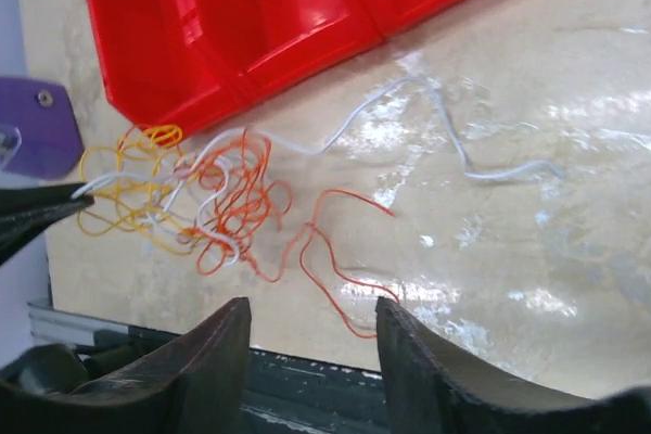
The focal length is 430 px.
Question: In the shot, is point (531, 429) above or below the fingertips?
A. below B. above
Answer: A. below

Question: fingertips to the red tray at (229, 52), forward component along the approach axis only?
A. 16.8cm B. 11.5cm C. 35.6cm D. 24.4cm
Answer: D. 24.4cm

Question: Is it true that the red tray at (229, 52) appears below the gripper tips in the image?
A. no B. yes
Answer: A. no

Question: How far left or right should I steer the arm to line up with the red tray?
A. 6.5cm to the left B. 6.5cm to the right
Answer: A. 6.5cm to the left

